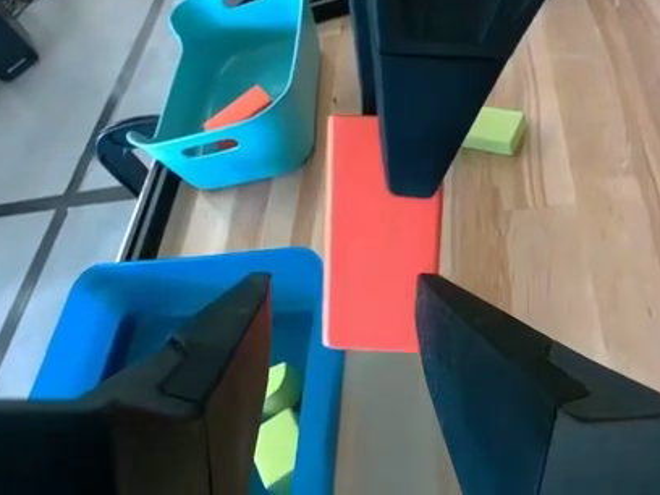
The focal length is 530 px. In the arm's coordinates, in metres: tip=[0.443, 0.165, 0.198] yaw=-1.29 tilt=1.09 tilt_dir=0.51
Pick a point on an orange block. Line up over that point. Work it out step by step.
Orange block: pixel (382, 225)
Where the gripper would land: (497, 493)
Offset right in the picture ~ 0.005 m (as if seen from straight overhead; perspective puts the point's pixel left of the landing spot)
Offset up in the picture ~ 0.027 m
Picture right, in the arm's axes = (cos(yaw), sin(yaw)) = (cos(-1.29), sin(-1.29)) = (0.277, -0.961)
Picture up, in the arm's axes = (-sin(yaw), cos(yaw)) = (0.961, 0.277)
Move = offset right * picture right + offset up * picture up = 0.005 * (0.277, -0.961) + 0.027 * (0.961, 0.277) = (0.027, 0.003) m
Goal = tip + move = (0.443, 0.165) + (0.027, 0.003) = (0.470, 0.168) m
Length of the move = sqrt(0.027**2 + 0.003**2) = 0.027 m
Lined up before moving (within 0.02 m)? 0.027 >= 0.02, so no
